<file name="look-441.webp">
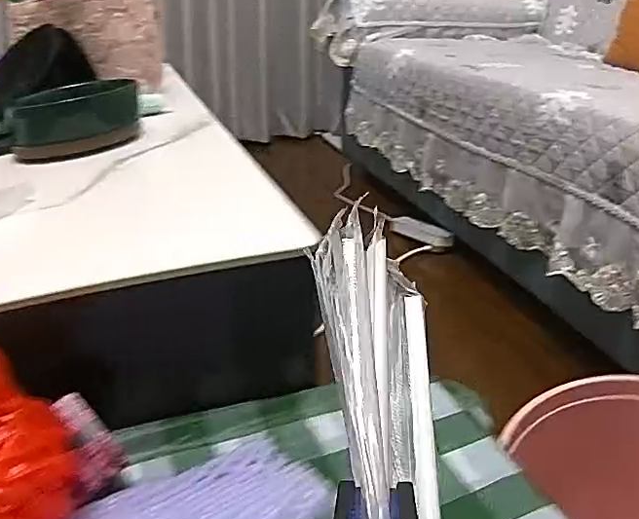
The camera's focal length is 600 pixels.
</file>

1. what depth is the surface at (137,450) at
Somewhere near 32.0 cm.
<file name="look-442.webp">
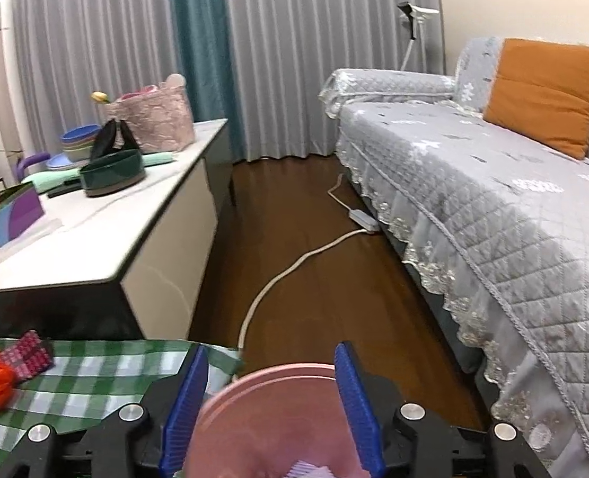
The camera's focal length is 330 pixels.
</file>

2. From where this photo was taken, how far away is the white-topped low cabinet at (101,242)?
The camera is 37.9 cm from the white-topped low cabinet at (101,242).
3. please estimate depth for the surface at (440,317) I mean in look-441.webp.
About 105.2 cm from the camera.
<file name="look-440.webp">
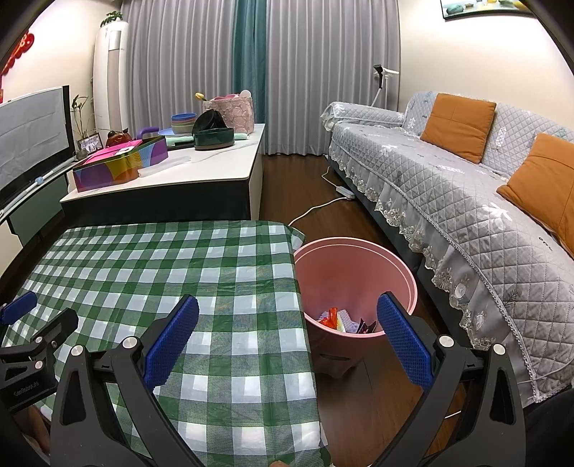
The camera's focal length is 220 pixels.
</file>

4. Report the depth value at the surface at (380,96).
It's roughly 175.6 cm from the lens.
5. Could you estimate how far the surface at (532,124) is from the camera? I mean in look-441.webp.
It's 91.9 cm away.
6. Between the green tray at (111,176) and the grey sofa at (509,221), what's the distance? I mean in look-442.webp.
That's roughly 69.6 cm.
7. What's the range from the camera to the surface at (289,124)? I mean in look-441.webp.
Close to 224.7 cm.
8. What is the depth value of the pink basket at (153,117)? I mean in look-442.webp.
Around 74.9 cm.
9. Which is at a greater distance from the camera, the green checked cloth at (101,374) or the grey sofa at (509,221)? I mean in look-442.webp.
I think the grey sofa.
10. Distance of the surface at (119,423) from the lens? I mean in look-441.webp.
About 33.0 cm from the camera.
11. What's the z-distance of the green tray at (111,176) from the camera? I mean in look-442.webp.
Depth: 55.6 cm.
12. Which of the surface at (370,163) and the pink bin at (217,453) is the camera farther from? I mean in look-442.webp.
The more distant is the surface at (370,163).
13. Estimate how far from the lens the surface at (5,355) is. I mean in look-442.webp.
27.8 cm from the camera.
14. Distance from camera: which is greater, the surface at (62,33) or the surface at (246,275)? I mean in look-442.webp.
That would be the surface at (62,33).
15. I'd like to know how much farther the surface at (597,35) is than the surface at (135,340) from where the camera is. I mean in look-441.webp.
It's 121.2 cm deeper.
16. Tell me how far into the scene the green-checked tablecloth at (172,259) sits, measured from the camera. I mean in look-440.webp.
35.7 cm.
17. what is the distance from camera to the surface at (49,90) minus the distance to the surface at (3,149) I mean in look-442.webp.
30.7 cm behind.
